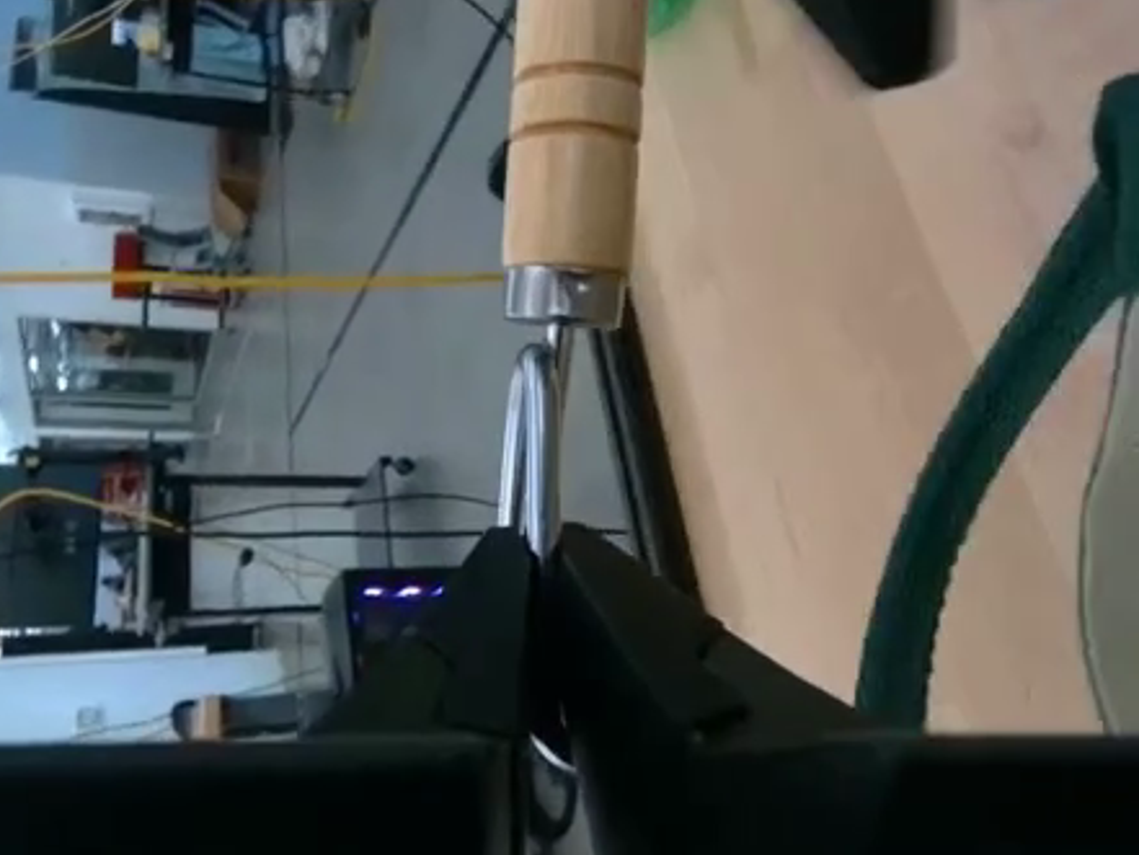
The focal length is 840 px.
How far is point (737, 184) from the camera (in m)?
0.368
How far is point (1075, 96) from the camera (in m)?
0.236
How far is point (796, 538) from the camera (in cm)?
32.6
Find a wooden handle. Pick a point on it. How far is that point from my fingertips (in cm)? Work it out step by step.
Where the fingertips would meet: pixel (526, 555), depth ~ 11.0 cm
Wooden handle: pixel (582, 14), depth ~ 10.0 cm
Ahead = object depth - fingertip depth = 10.0 - 11.0 = -1.0 cm
Right of the fingertips ~ 0.6 cm
Down from the fingertips ~ -6.6 cm
Distance = sqrt(ahead**2 + right**2 + down**2) = sqrt((-1.0)**2 + 0.6**2 + (-6.6)**2) = 6.7 cm
